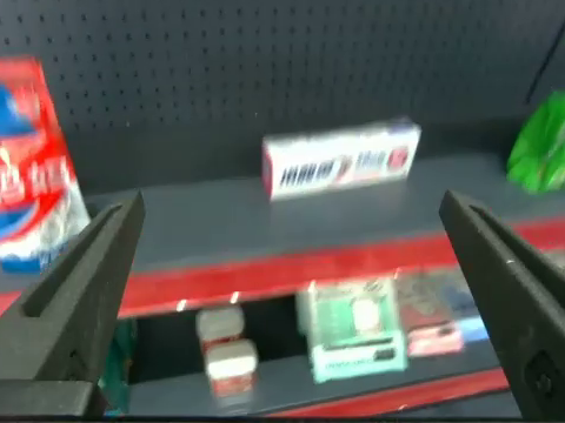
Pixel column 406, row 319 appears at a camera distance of 31 inches.
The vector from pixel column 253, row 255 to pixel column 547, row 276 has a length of 12 inches.
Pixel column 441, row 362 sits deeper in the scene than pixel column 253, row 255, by 15 inches.
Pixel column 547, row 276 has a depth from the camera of 4 inches.
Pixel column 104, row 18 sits 20 inches from the camera.
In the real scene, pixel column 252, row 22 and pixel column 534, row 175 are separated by 17 inches, point to point.
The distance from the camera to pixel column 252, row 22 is 22 inches.
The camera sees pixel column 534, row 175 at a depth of 20 inches.
